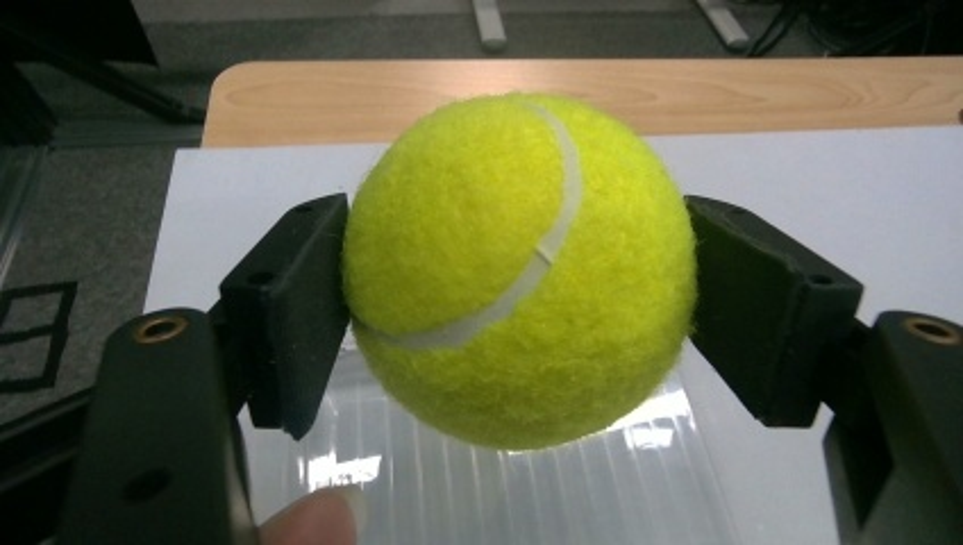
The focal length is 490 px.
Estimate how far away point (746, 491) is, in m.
0.181
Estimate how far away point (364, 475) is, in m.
0.172
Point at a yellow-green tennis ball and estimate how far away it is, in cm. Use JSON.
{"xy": [518, 264], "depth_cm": 7.8}
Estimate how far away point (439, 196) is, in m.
0.082
